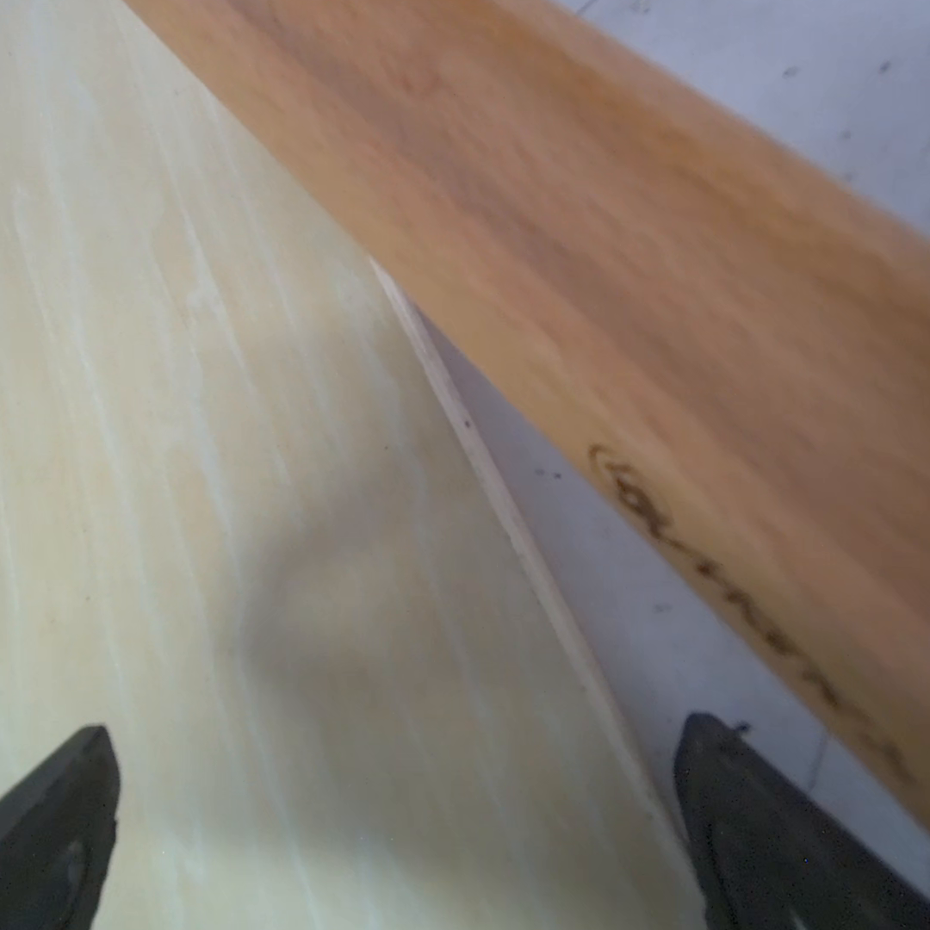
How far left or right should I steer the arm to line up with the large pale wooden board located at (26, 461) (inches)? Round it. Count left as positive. +4
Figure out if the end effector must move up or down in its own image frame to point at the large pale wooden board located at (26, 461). up
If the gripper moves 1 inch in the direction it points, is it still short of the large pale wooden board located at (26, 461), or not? yep
